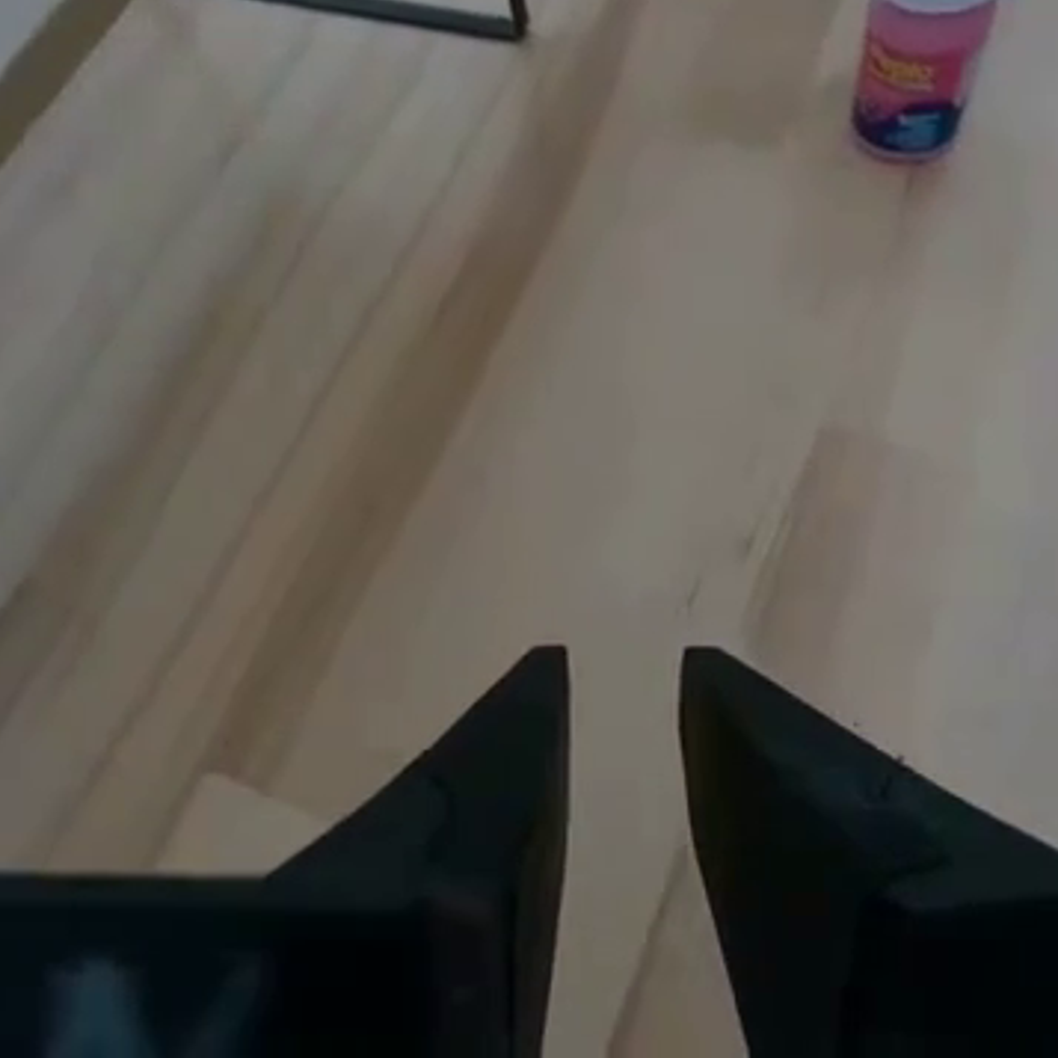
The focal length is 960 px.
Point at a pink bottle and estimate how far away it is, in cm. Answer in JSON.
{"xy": [917, 114], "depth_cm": 31.6}
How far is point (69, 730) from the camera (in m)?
0.29
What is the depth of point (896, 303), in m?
0.31
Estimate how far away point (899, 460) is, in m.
0.29
